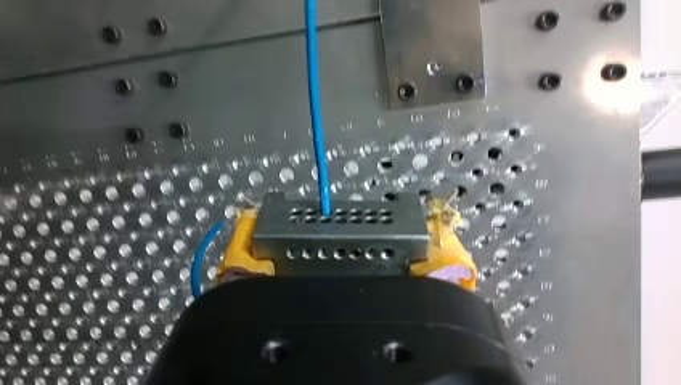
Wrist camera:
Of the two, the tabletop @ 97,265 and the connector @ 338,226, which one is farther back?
The tabletop
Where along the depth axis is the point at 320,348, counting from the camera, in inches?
2.9 inches
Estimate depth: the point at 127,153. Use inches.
12.2 inches
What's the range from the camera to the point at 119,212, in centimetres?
32.1 centimetres
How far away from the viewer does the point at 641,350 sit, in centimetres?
27.7 centimetres
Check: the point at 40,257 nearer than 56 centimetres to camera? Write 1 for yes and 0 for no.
1
